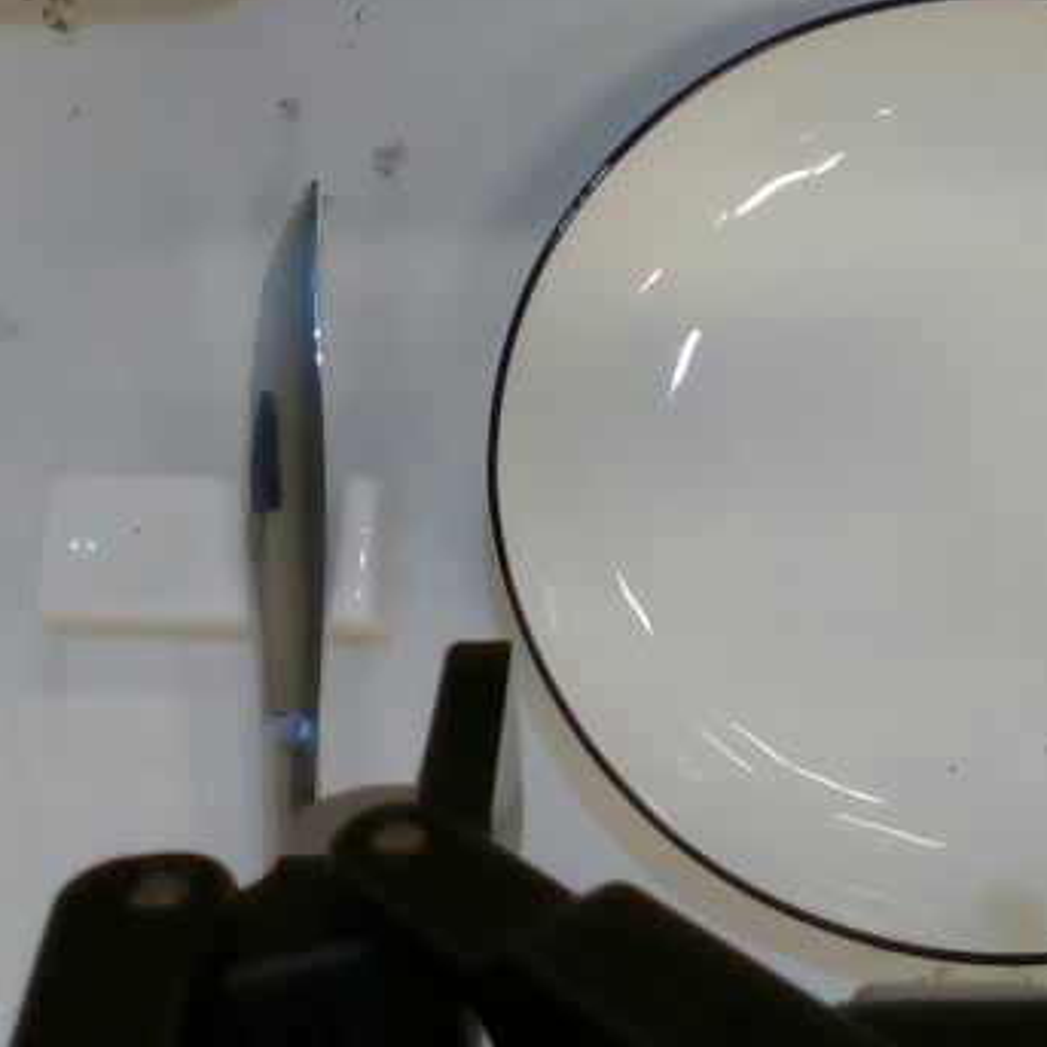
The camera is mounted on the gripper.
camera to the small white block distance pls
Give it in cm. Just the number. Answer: 37.8
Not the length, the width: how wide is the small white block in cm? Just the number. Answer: 4.3
